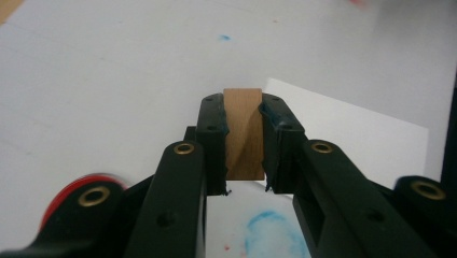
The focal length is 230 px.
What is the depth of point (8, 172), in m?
0.217
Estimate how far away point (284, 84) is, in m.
0.231
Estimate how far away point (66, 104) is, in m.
0.241
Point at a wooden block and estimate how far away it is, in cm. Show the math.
Location: (241, 99)
Edge pixels: (242, 89), (245, 179)
Apparent size = sqrt((245 - 242)^2 + (179 - 89)^2) = 90 px
Actual size: about 4.0 cm
Depth = focal length * actual size / apparent size = 230 * 4.0 / 90 = 10.2 cm
